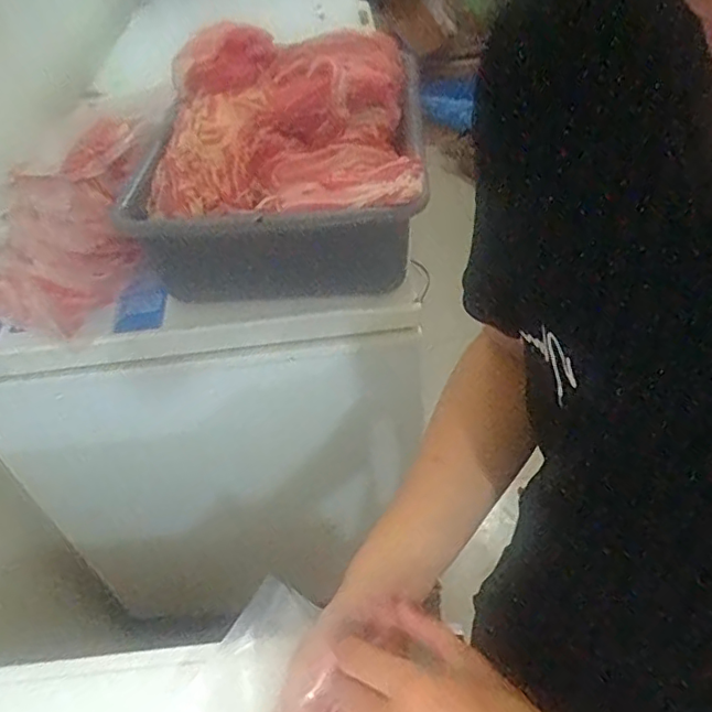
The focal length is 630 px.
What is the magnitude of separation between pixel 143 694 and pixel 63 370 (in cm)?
47.0

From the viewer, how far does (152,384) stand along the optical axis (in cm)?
83.9

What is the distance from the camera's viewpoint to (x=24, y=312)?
824 mm

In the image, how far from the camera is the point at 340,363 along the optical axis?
2.704 feet

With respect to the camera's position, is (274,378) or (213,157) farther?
(274,378)

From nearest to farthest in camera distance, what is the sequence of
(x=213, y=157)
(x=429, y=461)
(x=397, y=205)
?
(x=429, y=461)
(x=397, y=205)
(x=213, y=157)

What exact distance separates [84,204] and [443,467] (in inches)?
25.49

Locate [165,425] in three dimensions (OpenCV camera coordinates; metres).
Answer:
(-0.276, 0.102, 0.916)

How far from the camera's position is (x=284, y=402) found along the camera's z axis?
913mm

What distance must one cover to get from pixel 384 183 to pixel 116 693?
1.822 feet

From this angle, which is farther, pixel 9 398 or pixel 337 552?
pixel 337 552

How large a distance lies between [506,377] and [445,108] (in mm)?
2469

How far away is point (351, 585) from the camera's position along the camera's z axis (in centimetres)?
46.1

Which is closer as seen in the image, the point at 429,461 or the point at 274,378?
the point at 429,461

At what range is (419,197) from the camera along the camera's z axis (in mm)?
698

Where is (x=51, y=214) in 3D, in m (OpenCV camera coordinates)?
(-0.408, -0.190, 0.843)

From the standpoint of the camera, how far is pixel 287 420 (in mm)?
944

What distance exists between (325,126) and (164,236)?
0.829 feet

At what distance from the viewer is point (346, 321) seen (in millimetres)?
800

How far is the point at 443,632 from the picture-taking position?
403 millimetres

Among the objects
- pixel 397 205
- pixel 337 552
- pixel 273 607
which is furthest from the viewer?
pixel 337 552

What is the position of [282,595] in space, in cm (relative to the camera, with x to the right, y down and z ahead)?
(-5.4, 17.7, 46.5)

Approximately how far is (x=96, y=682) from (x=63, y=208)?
0.602 m
